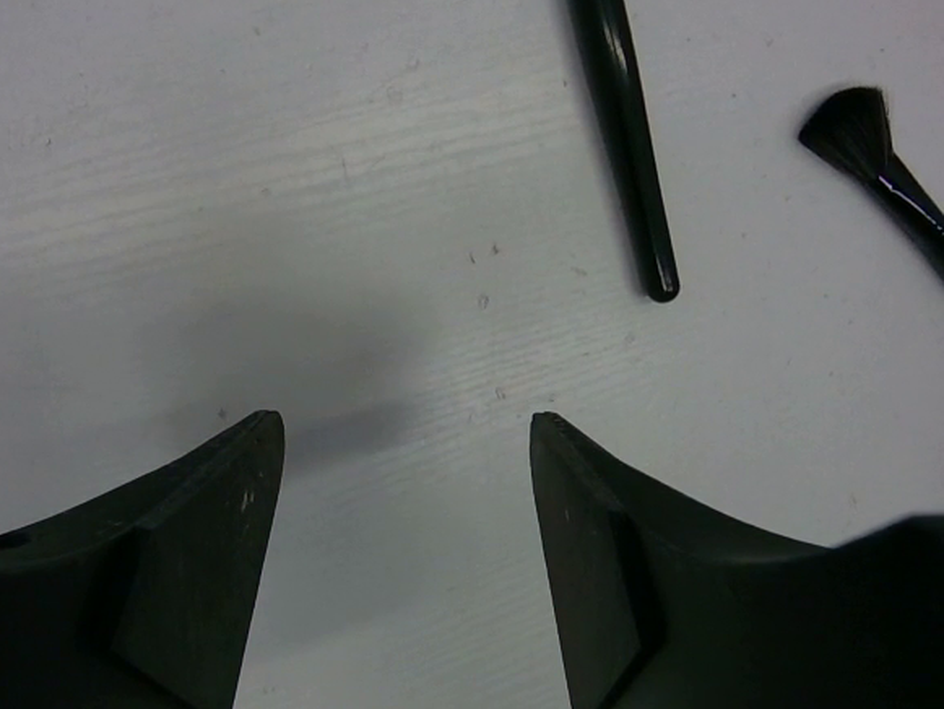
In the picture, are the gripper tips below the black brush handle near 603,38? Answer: Yes.
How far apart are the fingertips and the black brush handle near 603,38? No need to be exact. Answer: About 13 cm.
